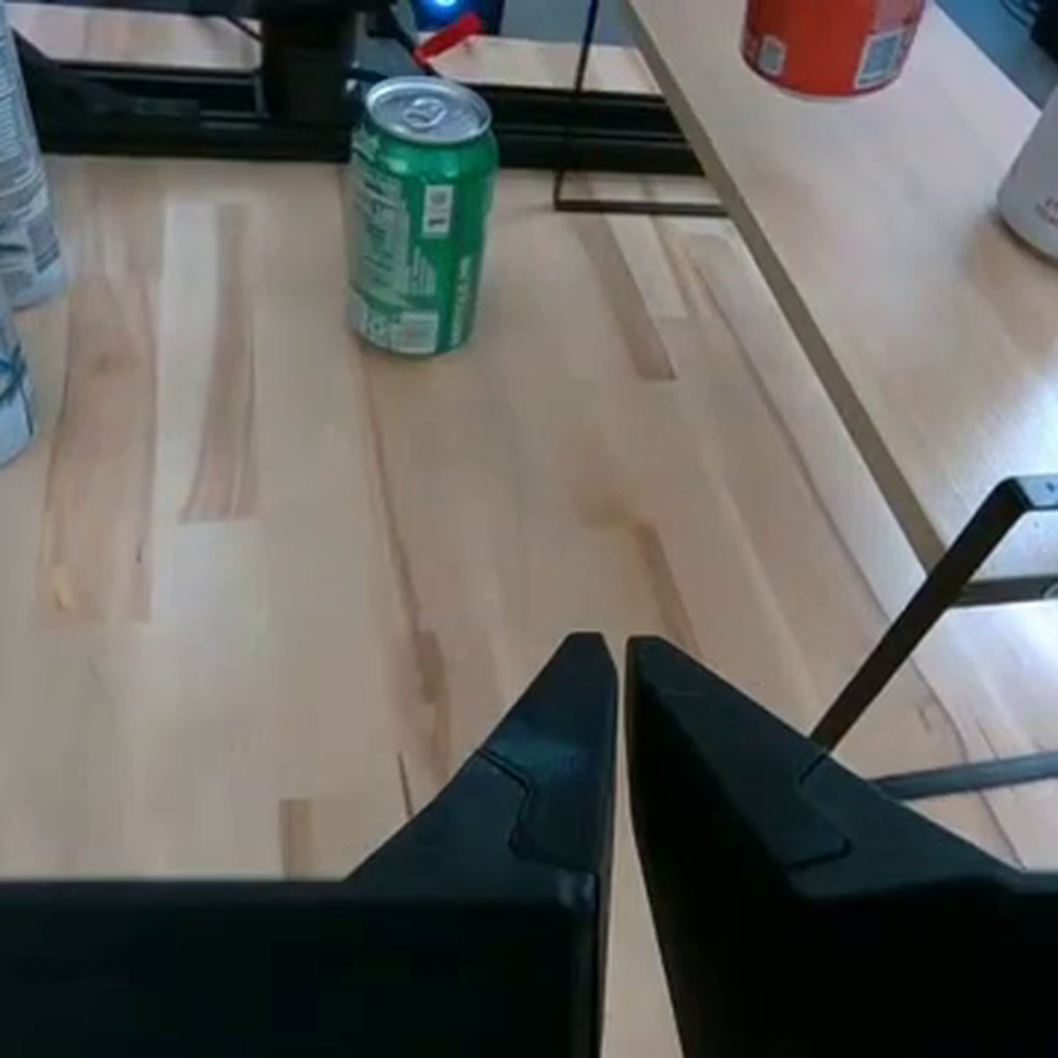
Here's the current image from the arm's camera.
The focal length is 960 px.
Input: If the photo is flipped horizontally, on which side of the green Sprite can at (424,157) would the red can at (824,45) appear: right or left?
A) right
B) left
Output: B
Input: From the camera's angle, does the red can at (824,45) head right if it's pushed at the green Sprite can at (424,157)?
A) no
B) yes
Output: A
